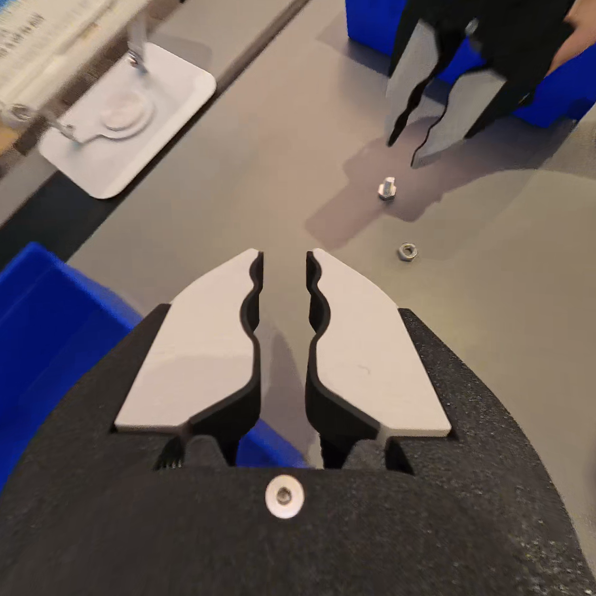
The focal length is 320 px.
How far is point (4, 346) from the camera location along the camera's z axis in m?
0.286

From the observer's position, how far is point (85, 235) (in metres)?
0.372

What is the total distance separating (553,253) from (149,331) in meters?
0.359

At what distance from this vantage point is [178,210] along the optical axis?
0.365 meters

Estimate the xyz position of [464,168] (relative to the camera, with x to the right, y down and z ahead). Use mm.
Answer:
(175, -140, 335)

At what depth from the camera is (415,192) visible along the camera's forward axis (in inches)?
13.20

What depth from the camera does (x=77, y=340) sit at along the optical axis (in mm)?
340

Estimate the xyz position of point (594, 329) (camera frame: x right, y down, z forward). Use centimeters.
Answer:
(25.4, 2.4, 28.8)

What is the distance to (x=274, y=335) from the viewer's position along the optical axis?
31.9 centimetres

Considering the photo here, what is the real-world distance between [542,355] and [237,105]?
0.428 meters

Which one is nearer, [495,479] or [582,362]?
[495,479]

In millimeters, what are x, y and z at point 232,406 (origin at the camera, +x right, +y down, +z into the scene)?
(-14, 23, 70)

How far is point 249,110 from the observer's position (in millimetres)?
385

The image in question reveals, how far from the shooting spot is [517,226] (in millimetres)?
315

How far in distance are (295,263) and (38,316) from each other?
0.827ft

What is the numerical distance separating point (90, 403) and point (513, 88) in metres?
0.256

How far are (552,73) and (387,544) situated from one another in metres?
0.392

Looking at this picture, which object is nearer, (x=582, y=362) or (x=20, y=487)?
(x=20, y=487)

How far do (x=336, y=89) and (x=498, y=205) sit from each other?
0.233 metres

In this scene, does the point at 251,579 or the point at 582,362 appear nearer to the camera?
the point at 251,579

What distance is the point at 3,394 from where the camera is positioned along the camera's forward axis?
1.028 feet
